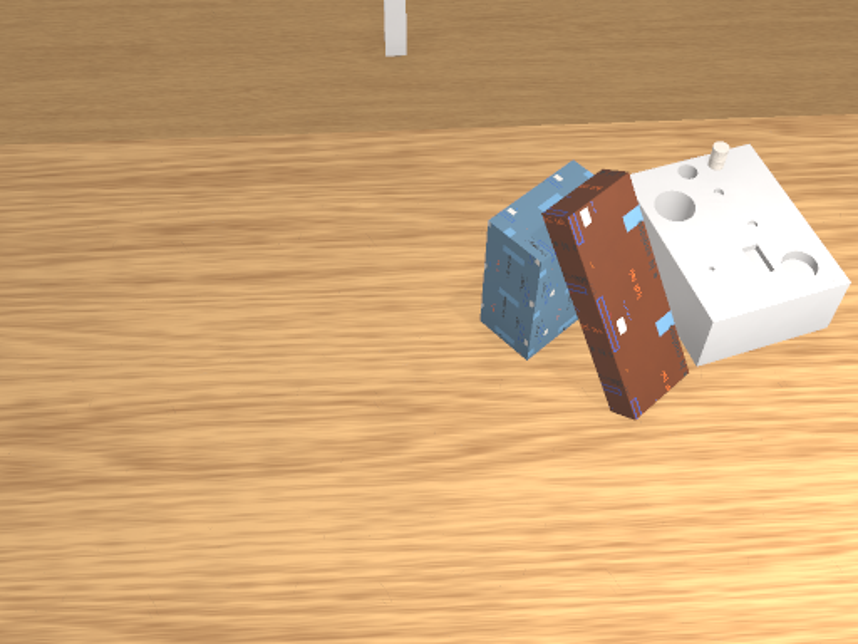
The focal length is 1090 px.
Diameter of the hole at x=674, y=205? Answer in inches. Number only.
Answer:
1.7
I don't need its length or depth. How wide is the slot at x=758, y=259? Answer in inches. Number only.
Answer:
0.7
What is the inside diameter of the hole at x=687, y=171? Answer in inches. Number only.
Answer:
0.8
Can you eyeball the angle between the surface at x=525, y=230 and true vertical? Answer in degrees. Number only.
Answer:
90
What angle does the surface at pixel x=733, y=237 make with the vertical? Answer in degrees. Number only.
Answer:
90
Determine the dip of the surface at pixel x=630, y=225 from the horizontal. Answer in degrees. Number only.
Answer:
58
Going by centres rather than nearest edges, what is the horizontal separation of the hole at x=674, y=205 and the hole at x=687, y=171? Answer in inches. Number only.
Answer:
2.0
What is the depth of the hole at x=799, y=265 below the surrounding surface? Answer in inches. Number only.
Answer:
0.5
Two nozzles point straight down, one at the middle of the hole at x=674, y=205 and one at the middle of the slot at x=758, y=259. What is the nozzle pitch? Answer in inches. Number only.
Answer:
3.9
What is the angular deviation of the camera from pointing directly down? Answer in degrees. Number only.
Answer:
36
